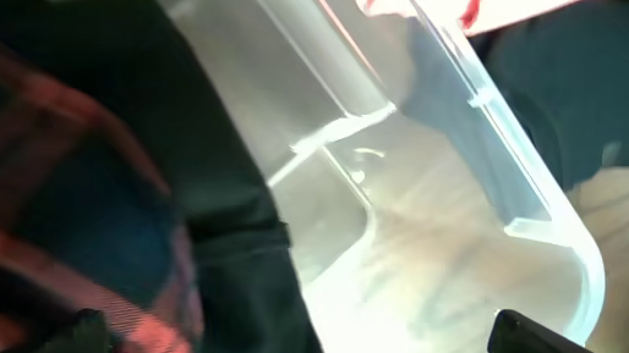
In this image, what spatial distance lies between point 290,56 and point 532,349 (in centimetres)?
19.7

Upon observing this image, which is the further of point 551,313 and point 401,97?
point 551,313

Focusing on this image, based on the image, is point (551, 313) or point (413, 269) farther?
point (551, 313)

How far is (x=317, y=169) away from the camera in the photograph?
0.24m

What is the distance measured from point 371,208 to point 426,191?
41mm

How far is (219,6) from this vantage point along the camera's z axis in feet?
0.73

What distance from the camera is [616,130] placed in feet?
0.87

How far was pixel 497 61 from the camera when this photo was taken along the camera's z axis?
0.24 m

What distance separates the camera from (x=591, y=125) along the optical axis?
0.848 feet

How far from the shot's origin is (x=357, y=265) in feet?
0.84

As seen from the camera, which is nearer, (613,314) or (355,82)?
(355,82)

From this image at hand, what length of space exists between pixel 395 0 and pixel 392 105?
0.198 ft

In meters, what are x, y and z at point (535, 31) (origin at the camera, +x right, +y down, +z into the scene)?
(0.131, -0.087, 0.247)

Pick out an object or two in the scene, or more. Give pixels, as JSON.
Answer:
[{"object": "black garment", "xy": [227, 154]}]

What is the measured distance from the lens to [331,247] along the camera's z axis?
0.821 feet

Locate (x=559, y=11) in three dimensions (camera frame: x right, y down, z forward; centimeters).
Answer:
(14.9, -10.0, 25.3)

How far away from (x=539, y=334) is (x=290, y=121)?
0.588ft

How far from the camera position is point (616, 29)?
0.26 m
